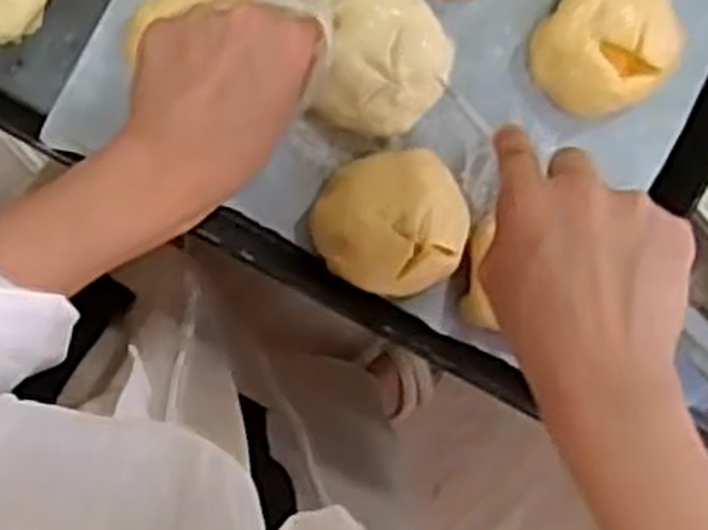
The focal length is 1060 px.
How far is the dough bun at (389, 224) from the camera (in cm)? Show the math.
Edges: (306, 224), (471, 224)
True size ≈ 8.5 cm
Size in the image = 471 - 306 = 165 px
Distance from the camera = focal length * true size / size in the image = 1060 * 8.5 / 165 = 54.6 cm
